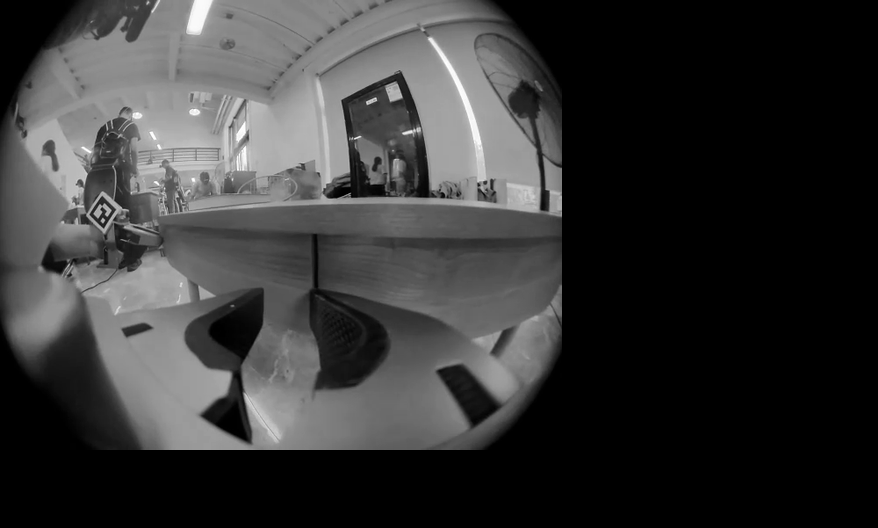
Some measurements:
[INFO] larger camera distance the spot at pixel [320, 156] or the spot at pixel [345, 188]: The spot at pixel [320, 156].
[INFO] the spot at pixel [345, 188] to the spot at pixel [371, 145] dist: 2.0 ft.
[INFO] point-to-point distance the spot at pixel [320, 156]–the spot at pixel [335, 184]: 2.2 ft.
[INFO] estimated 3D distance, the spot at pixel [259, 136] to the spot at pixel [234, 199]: 11.3 ft.
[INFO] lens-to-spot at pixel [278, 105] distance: 7.1 ft.
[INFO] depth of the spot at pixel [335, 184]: 4.2 ft.
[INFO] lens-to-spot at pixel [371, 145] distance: 1.7 ft.
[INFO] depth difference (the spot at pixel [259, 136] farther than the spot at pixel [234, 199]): 8.7 ft.
